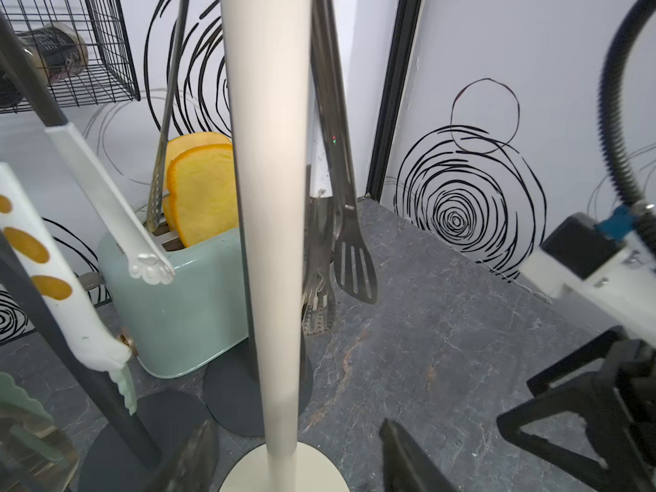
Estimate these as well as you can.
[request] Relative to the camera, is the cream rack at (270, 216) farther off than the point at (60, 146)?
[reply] Nope
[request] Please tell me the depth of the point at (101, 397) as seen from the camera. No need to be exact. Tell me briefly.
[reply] Approximately 22 cm.
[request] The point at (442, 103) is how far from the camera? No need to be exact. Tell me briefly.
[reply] About 64 cm.
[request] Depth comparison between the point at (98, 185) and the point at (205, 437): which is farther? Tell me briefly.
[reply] the point at (98, 185)
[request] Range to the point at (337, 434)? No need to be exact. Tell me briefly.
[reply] Maybe 36 cm.
